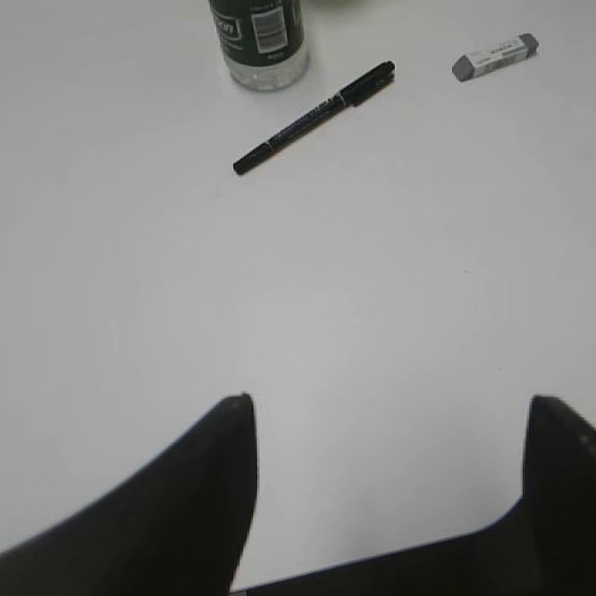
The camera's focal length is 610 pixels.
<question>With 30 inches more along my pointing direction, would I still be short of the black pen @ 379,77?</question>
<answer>No.</answer>
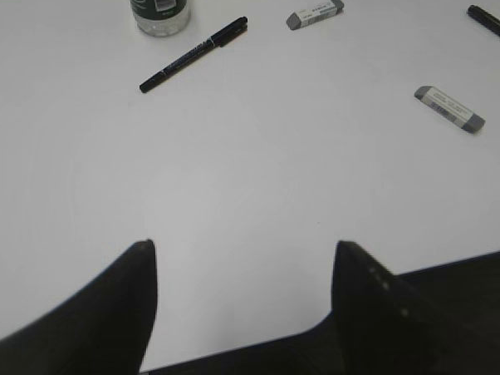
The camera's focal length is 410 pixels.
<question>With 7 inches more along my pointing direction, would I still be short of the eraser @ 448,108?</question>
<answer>Yes.</answer>
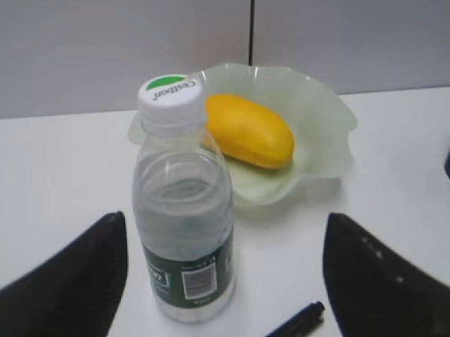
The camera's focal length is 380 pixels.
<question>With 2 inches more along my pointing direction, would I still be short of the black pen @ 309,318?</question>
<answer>Yes.</answer>
